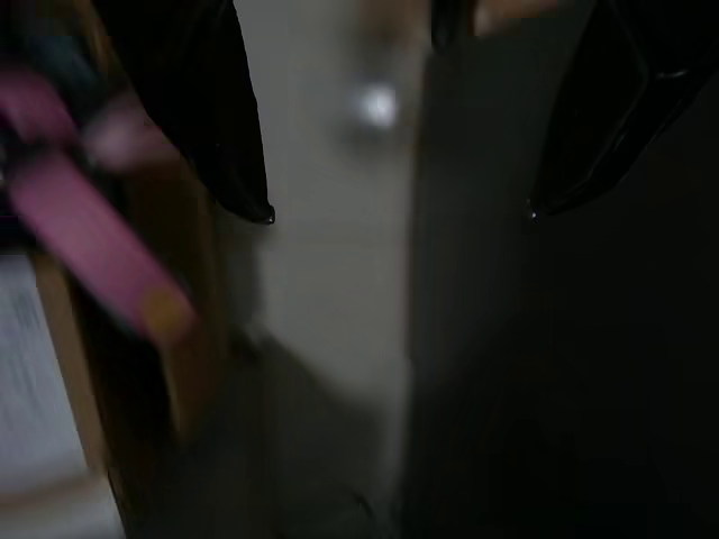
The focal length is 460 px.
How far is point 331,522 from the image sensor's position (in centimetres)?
86.5

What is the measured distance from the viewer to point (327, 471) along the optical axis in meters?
0.852

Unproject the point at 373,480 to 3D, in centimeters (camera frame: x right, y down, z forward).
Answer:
(2.6, 41.3, 86.9)

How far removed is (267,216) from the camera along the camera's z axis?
0.369 feet

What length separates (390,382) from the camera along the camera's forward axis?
0.842 meters

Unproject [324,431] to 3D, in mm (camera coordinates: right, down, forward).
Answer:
(-66, 309, 838)

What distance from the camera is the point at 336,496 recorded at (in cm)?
86.3

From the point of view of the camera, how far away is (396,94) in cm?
70.2

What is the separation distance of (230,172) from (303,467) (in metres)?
0.858

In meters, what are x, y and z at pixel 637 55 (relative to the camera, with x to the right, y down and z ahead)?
(0.042, -0.032, 0.069)

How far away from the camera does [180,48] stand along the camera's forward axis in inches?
2.55

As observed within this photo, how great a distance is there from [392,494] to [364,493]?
2.22 inches

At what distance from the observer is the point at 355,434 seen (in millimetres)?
849

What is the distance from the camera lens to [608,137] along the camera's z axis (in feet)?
0.267
